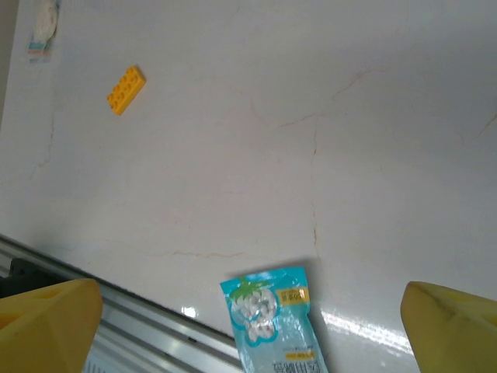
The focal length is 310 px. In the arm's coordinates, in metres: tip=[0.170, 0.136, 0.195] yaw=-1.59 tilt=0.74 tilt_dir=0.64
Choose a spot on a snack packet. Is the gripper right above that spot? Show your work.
Snack packet: pixel (268, 302)
Where the gripper would land: (358, 246)
Gap right in the picture ≈ -0.077 m
Gap up in the picture ≈ -0.053 m
Picture right, in the arm's axes = (cos(yaw), sin(yaw)) = (cos(-1.59), sin(-1.59)) = (-0.019, -1.000)
Picture up, in the arm's axes = (-sin(yaw), cos(yaw)) = (1.000, -0.019)
Move = gap right × picture right + gap up × picture up = -0.077 × (-0.019, -1.000) + (-0.053) × (1.000, -0.019) = (-0.052, 0.078) m
Target = tip + move = (0.170, 0.136) + (-0.052, 0.078) = (0.118, 0.214) m
Length of the move = √((-0.052)² + 0.078²) = 0.094 m
Lined up (within 0.02 m)? 0.094 ≥ 0.02, so no
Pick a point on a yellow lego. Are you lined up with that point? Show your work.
Yellow lego: pixel (130, 85)
Where the gripper would land: (358, 246)
Gap right in the picture ≈ -0.284 m
Gap up in the picture ≈ 0.197 m
Picture right, in the arm's axes = (cos(yaw), sin(yaw)) = (cos(-1.59), sin(-1.59)) = (-0.019, -1.000)
Picture up, in the arm's axes = (-sin(yaw), cos(yaw)) = (1.000, -0.019)
Move = gap right × picture right + gap up × picture up = -0.284 × (-0.019, -1.000) + 0.197 × (1.000, -0.019) = (0.202, 0.280) m
Target = tip + move = (0.170, 0.136) + (0.202, 0.280) = (0.372, 0.416) m
Length of the move = √(0.202² + 0.280²) = 0.345 m
Lined up (within 0.02 m)? 0.345 ≥ 0.02, so no
